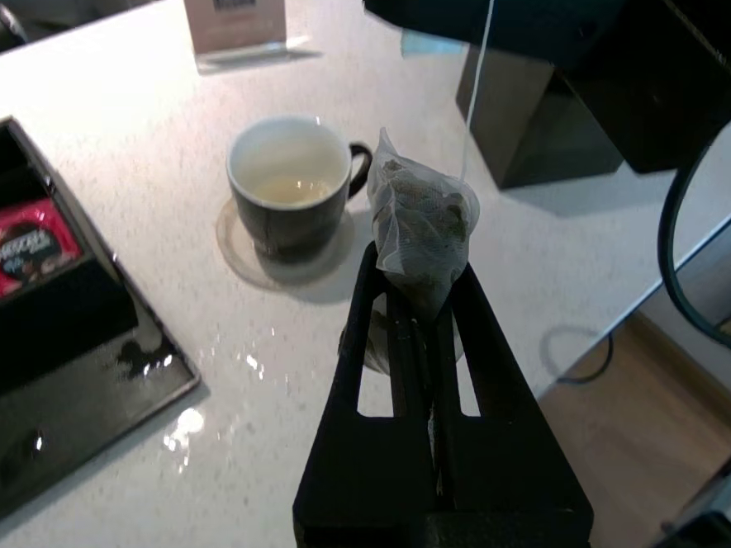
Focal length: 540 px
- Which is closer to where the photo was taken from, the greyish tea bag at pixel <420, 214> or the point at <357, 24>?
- the greyish tea bag at pixel <420, 214>
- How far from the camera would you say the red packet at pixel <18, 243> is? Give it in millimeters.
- about 386 mm
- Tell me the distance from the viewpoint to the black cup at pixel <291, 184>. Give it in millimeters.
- about 422 mm
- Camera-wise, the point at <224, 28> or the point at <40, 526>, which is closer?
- the point at <40, 526>
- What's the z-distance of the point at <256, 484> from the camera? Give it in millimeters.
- about 373 mm
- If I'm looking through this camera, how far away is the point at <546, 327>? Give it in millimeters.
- about 451 mm
